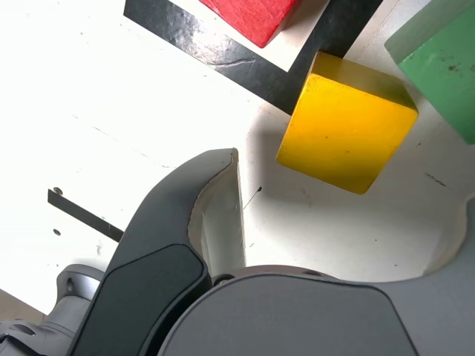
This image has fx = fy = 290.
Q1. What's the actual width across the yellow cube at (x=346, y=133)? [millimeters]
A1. 40

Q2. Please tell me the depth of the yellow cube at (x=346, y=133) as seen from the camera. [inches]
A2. 4

